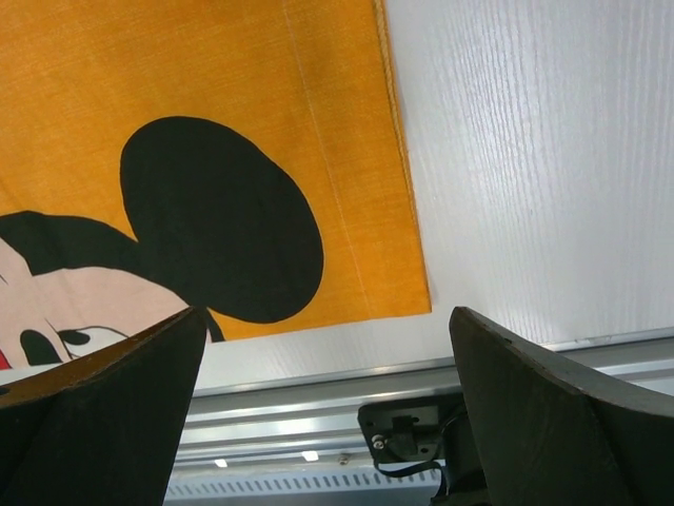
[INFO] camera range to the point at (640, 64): 21.6 cm
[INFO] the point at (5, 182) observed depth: 29.4 cm
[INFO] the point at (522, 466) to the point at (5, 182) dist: 36.0 cm
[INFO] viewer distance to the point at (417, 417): 35.6 cm
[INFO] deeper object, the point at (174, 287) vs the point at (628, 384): the point at (174, 287)
